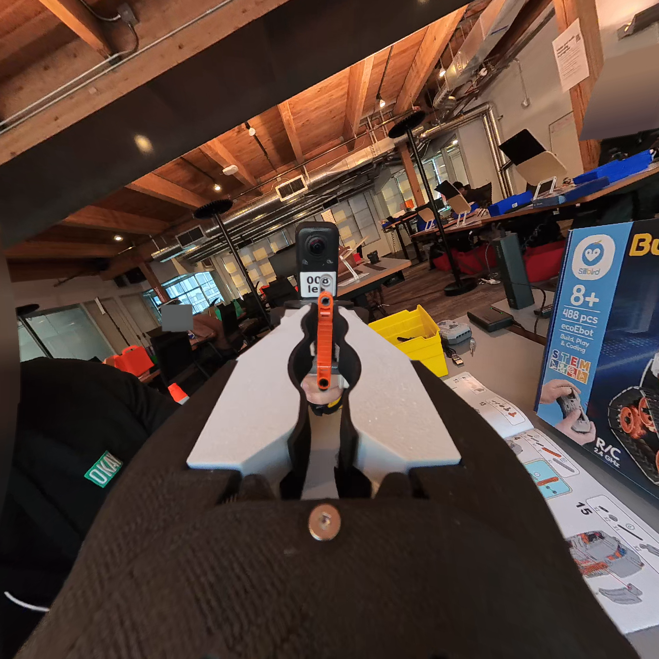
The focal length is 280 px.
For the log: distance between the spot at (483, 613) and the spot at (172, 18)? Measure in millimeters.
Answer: That's roughly 3672 millimeters.
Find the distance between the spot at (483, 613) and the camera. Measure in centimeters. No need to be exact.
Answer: That's 4 centimeters.
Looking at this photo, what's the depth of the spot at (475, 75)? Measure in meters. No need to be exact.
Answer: Its depth is about 4.75 meters.
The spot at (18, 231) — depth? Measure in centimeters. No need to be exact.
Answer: Roughly 284 centimeters from the viewpoint.
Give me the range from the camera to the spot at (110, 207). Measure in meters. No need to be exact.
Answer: About 4.90 meters.
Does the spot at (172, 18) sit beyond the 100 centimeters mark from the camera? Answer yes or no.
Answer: Yes
